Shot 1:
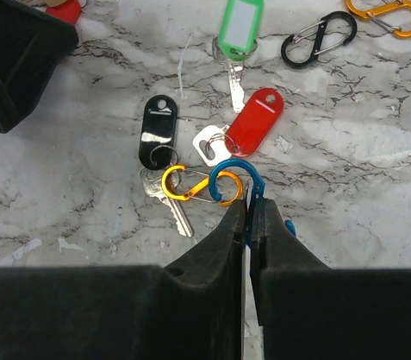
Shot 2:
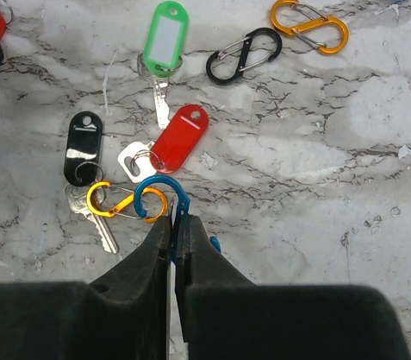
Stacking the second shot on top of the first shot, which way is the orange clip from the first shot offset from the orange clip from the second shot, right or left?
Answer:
right
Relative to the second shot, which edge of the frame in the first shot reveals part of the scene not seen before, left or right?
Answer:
left
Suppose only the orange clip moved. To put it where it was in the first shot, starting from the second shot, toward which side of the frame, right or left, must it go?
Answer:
right
